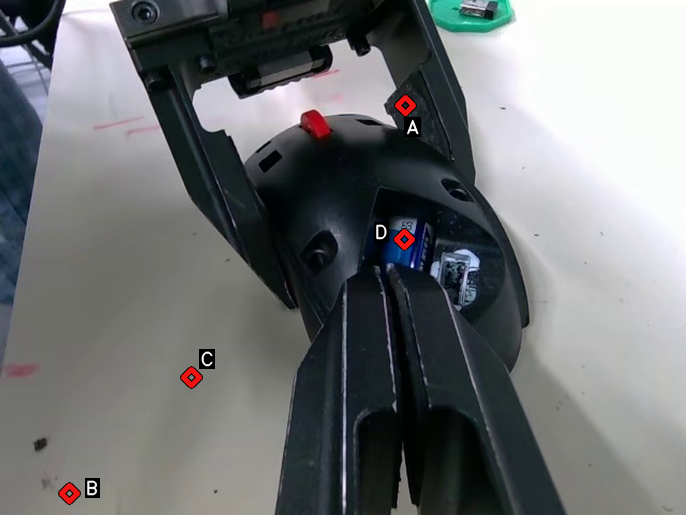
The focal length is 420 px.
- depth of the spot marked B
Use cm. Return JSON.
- {"estimate_cm": 9.2}
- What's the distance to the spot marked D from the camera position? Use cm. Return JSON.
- {"estimate_cm": 10.5}
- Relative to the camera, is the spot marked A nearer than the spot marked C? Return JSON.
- {"estimate": false}
